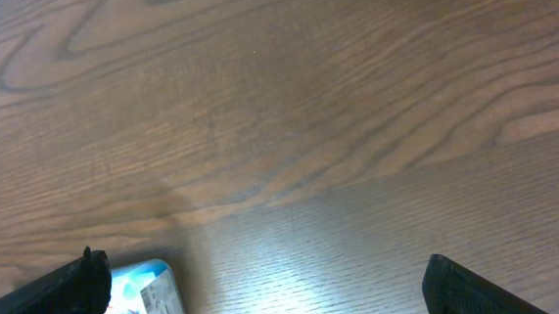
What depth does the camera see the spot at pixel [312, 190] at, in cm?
31.9 cm, roughly.
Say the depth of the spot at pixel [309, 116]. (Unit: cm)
Roughly 31.7 cm.
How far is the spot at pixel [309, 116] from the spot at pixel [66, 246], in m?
It's about 0.343 m.
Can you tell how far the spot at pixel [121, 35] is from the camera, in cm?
Around 35.6 cm.
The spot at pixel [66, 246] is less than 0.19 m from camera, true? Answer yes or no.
no
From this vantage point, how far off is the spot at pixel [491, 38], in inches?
Its depth is about 11.1 in.
